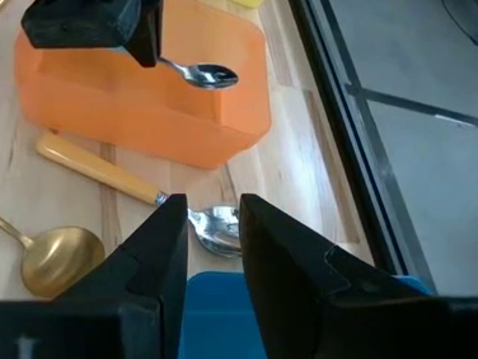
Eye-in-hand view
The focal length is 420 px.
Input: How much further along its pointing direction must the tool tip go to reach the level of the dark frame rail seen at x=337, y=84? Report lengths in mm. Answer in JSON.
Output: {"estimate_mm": 352}
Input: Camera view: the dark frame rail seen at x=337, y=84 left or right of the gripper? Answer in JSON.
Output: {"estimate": "right"}
